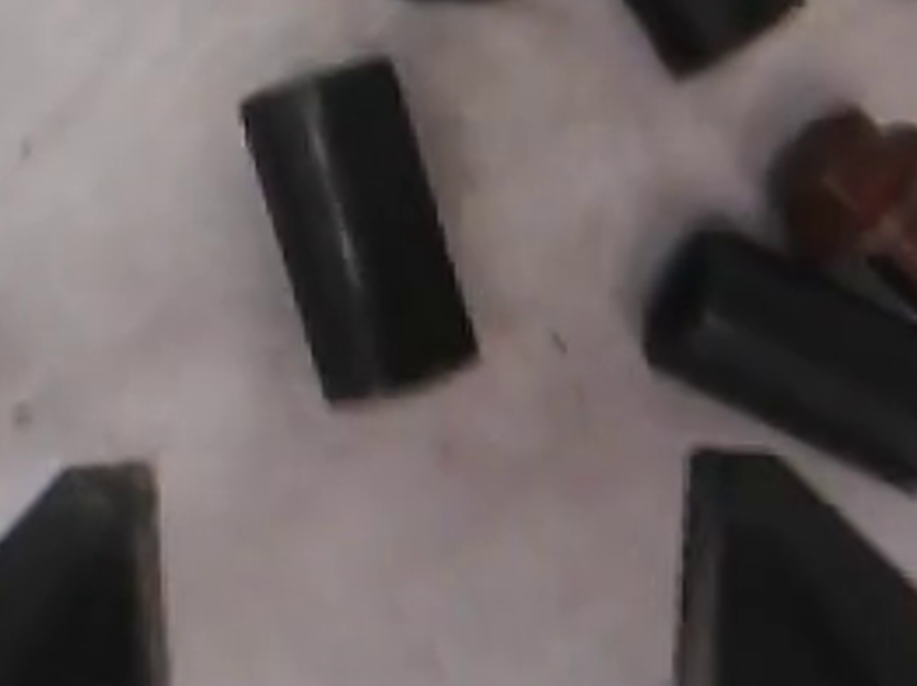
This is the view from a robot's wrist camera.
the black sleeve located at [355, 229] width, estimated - 17 millimeters.
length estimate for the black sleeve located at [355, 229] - 34 millimeters.
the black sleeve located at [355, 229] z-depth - 177 millimeters.
